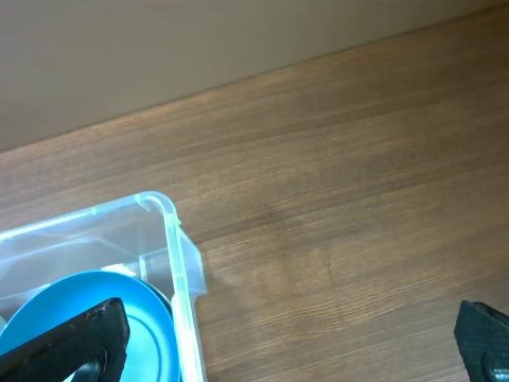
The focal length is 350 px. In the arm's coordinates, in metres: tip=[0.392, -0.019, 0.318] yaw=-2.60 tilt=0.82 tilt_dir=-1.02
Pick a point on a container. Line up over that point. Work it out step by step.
Container: at (123, 237)
Where the gripper would land: (306, 329)
Error right in the image: about -0.197 m
Error up in the image: about 0.092 m
Image right, in the arm's axes = (cos(yaw), sin(yaw)) = (cos(-2.60), sin(-2.60)) = (-0.857, -0.516)
Image up, in the arm's axes = (-sin(yaw), cos(yaw)) = (0.516, -0.857)
Move = error right * image right + error up * image up = -0.197 * (-0.857, -0.516) + 0.092 * (0.516, -0.857) = (0.216, 0.023) m
New position = tip + move = (0.392, -0.019) + (0.216, 0.023) = (0.608, 0.004) m
Length of the move = sqrt(0.216^2 + 0.023^2) = 0.217 m
Already lined up (within 0.02 m)? 0.217 >= 0.02, so no
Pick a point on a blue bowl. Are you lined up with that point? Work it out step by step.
Blue bowl: at (83, 290)
Where the gripper would land: (306, 329)
Error right in the image: about -0.242 m
Error up in the image: about 0.038 m
Image right, in the arm's axes = (cos(yaw), sin(yaw)) = (cos(-2.60), sin(-2.60)) = (-0.857, -0.516)
Image up, in the arm's axes = (-sin(yaw), cos(yaw)) = (0.516, -0.857)
Move = error right * image right + error up * image up = -0.242 * (-0.857, -0.516) + 0.038 * (0.516, -0.857) = (0.227, 0.092) m
New position = tip + move = (0.392, -0.019) + (0.227, 0.092) = (0.619, 0.073) m
Length of the move = sqrt(0.227^2 + 0.092^2) = 0.245 m
Lined up (within 0.02 m)? 0.245 >= 0.02, so no
